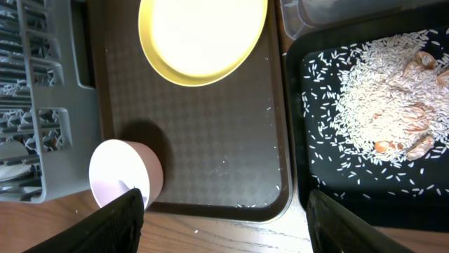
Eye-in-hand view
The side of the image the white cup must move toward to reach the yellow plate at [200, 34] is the right.
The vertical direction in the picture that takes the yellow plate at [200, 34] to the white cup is down.
